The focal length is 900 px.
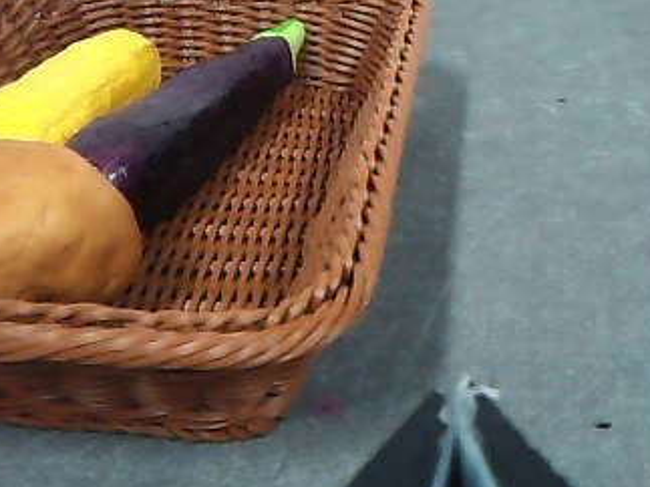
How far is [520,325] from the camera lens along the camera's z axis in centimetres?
32.9

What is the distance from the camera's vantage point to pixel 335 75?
467 millimetres

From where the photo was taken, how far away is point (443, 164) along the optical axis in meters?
0.427

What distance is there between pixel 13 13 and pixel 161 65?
0.236ft

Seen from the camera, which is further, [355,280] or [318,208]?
[318,208]

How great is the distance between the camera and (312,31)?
46.3 centimetres

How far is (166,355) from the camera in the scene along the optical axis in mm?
233

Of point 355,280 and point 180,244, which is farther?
point 180,244

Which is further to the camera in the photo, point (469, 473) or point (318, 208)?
point (318, 208)

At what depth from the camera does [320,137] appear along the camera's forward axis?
0.434 meters

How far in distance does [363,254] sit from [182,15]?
10.25 inches

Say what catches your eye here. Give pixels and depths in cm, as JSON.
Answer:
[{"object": "yellow corn cob", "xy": [59, 87], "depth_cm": 37.6}, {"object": "dark purple eggplant", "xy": [180, 123], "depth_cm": 36.1}]

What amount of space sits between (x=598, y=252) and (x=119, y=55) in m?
0.223

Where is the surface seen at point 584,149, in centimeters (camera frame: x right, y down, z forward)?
(12.8, -4.7, 43.8)

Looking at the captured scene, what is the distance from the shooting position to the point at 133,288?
34.3 cm

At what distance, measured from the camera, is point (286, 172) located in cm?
40.7

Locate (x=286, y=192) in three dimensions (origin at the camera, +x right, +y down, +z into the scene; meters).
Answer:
(-0.016, -0.022, 0.394)

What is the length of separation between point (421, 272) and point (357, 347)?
5.0 centimetres
